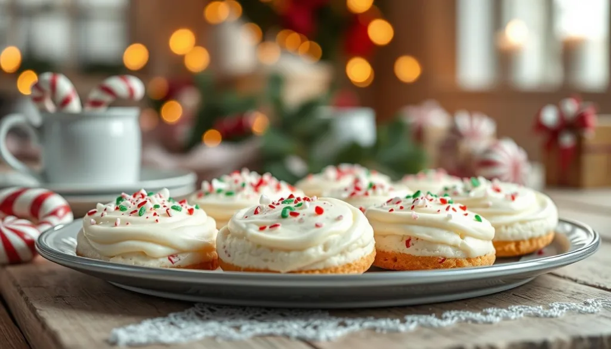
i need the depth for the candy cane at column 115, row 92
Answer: approx. 714 mm
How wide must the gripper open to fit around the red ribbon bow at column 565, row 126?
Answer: approx. 50 mm
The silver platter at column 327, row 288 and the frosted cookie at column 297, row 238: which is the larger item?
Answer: the silver platter
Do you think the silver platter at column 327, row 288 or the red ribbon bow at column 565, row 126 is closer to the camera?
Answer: the silver platter
